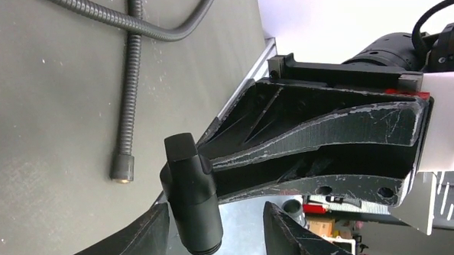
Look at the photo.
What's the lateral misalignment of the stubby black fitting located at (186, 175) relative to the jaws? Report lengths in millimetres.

12 mm to the left.

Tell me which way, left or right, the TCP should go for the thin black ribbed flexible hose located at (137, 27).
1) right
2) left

2

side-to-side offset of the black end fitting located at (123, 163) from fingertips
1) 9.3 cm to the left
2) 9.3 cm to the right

1

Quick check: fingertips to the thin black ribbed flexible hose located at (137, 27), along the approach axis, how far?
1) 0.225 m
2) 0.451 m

1

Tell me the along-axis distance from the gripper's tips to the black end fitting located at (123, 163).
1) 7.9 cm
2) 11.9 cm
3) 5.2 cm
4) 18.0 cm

2

